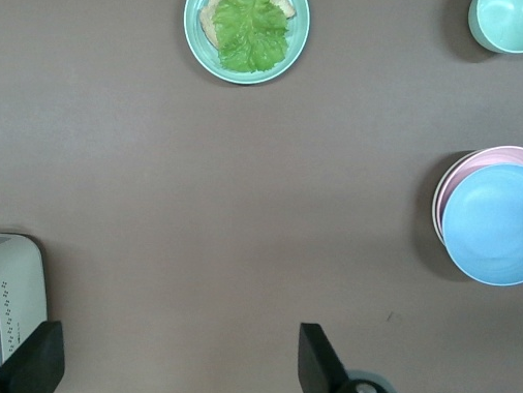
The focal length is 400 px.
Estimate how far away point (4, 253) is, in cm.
58.3
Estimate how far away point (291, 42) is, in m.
0.648
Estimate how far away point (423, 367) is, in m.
0.709
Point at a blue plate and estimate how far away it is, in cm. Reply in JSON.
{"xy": [488, 214], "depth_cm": 67.0}
